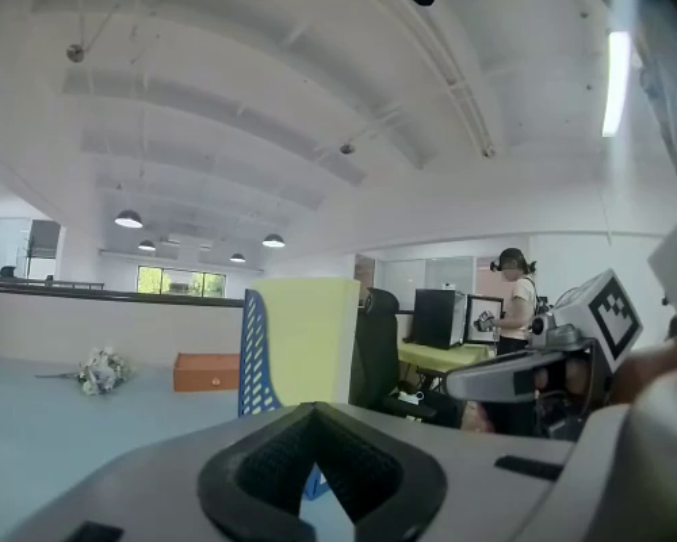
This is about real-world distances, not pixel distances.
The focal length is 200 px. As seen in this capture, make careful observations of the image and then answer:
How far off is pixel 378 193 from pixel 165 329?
13.583ft

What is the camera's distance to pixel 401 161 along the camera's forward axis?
3.311 m

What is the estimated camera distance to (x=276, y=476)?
5.5 centimetres

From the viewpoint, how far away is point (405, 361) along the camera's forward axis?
137.7 cm

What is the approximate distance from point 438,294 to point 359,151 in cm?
290.2

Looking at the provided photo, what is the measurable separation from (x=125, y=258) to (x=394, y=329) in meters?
6.729

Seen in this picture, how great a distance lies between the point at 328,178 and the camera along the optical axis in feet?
13.692

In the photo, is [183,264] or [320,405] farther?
[183,264]

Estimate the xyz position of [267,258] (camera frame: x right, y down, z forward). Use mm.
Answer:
(-2253, -444, 6287)

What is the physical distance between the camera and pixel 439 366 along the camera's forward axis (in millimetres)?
1179

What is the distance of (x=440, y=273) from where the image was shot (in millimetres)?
4572

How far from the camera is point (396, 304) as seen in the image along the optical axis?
1.336 m

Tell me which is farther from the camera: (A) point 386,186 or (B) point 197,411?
(A) point 386,186

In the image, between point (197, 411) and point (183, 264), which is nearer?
point (197, 411)

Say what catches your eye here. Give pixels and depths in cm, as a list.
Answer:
- folder (306,336): 26.1 cm

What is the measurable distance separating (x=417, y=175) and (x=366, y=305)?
328.3 centimetres

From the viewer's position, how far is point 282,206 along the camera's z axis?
5.005 meters

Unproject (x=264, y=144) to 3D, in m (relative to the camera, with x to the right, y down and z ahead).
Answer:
(-1.211, -2.241, 3.178)
